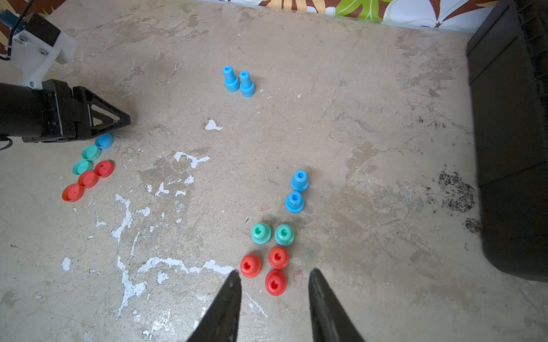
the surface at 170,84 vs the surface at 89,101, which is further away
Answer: the surface at 170,84
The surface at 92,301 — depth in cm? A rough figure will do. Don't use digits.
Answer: twenty-five centimetres
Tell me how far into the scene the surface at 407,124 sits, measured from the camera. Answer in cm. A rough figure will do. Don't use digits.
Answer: thirty-two centimetres
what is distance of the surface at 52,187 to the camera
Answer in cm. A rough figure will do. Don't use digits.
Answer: thirty-one centimetres
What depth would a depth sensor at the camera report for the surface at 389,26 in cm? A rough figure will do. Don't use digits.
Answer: forty-two centimetres
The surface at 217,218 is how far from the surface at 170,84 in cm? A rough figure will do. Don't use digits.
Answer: twenty-eight centimetres
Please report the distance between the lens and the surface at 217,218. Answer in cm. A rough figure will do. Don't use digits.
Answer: twenty-eight centimetres
